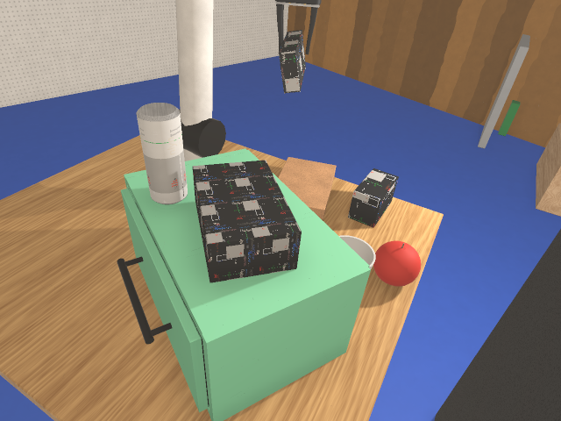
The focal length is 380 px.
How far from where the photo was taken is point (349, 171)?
2.520 m

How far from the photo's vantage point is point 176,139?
487 mm

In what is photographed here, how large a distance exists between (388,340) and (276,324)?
0.259m

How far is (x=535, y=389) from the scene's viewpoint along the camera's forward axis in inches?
23.59

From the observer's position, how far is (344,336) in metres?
0.534

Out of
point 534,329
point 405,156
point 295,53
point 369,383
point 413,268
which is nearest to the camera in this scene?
point 369,383

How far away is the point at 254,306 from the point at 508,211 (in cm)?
233.1

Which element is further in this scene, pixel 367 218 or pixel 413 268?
pixel 367 218

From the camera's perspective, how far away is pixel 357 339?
0.589m

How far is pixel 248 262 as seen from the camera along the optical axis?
16.71 inches

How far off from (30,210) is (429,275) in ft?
5.322

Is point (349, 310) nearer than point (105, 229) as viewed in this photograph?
Yes

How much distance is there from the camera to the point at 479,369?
962mm

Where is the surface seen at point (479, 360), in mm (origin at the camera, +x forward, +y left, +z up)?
(987, -524, -395)

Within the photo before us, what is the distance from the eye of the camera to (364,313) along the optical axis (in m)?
0.631

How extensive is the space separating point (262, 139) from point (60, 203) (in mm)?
2101

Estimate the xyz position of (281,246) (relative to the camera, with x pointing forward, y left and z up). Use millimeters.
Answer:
(423, -1, -40)
